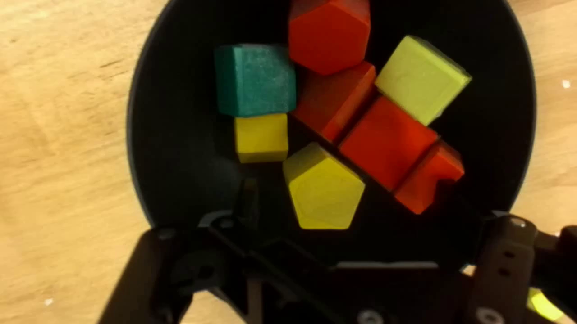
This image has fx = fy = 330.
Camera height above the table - 7.7 inches
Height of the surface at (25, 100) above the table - 0.0 inches
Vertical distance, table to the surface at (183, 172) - 1.6 inches
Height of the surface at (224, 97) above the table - 1.1 inches
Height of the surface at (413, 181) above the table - 1.9 inches
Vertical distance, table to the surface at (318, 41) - 1.5 inches
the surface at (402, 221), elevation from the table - 1.2 inches
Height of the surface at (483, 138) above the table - 1.8 inches
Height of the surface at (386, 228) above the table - 1.2 inches
